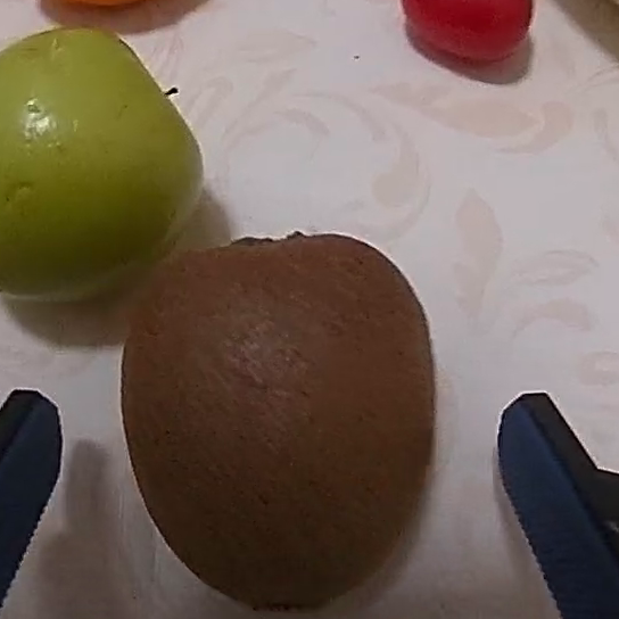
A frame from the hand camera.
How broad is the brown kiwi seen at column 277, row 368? 4.8 cm, roughly.
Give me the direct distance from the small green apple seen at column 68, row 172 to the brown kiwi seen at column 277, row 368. Roughly 4.9 cm in a straight line.
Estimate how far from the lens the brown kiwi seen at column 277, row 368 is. It's about 9.9 cm away.
